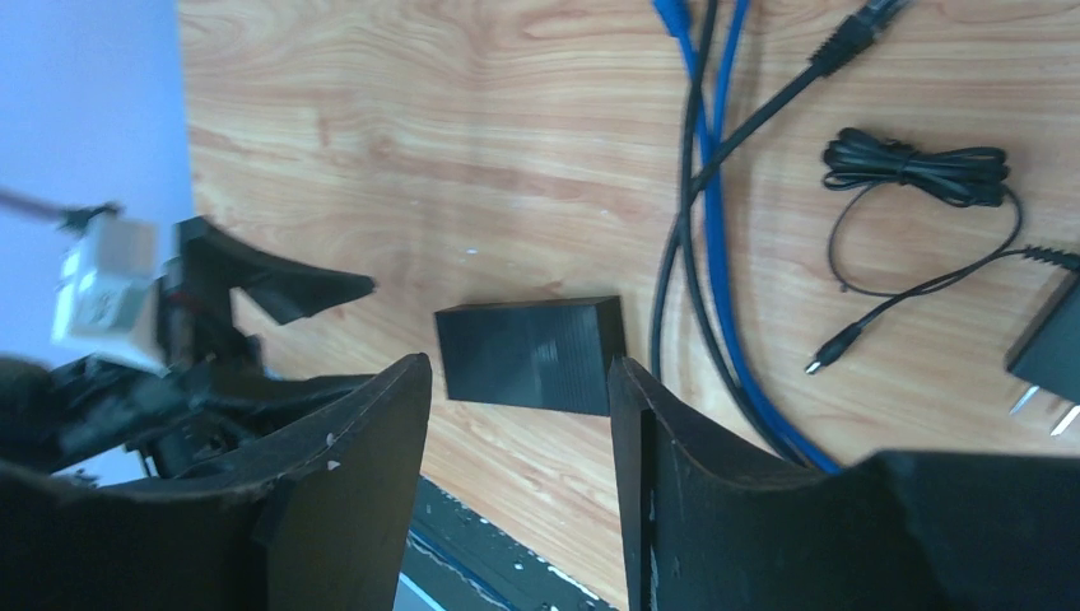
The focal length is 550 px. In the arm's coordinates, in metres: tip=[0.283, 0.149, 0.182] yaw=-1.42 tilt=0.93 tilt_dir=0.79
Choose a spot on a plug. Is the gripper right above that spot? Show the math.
Plug: at (1044, 355)
Going straight down, the gripper lands at: (728, 291)
Error right in the image ≈ 0.117 m
Error up in the image ≈ -0.009 m
Image right, in the arm's axes = (cos(yaw), sin(yaw)) = (cos(-1.42), sin(-1.42)) = (0.150, -0.989)
Image up, in the arm's axes = (-sin(yaw), cos(yaw)) = (0.989, 0.150)
Move = error right * image right + error up * image up = 0.117 * (0.150, -0.989) + (-0.009) * (0.989, 0.150) = (0.009, -0.117) m
Goal = tip + move = (0.283, 0.149) + (0.009, -0.117) = (0.292, 0.032) m
Length of the move = sqrt(0.009^2 + (-0.117)^2) = 0.117 m
Lined up (within 0.02 m)? 0.117 >= 0.02, so no
